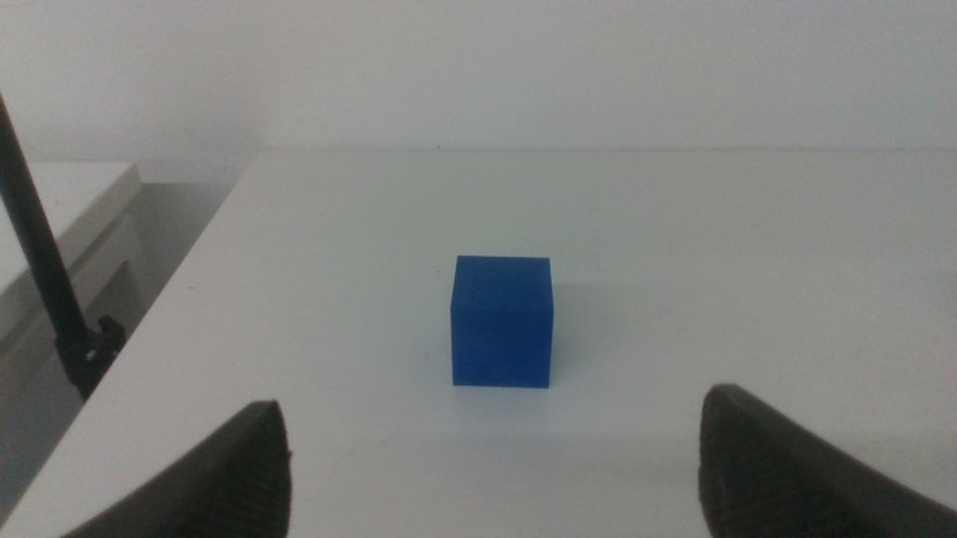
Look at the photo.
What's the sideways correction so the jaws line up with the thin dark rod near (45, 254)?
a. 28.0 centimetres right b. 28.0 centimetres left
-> b.
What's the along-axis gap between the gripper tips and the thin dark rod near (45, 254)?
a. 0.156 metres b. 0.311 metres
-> b.
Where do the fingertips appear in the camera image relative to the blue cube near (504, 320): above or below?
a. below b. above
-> a.
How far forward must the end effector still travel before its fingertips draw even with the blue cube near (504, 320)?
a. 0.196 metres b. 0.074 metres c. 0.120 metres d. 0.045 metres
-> a.
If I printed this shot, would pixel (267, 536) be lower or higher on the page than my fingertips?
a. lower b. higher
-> a.
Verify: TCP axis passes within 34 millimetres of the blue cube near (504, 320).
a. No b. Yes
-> a.
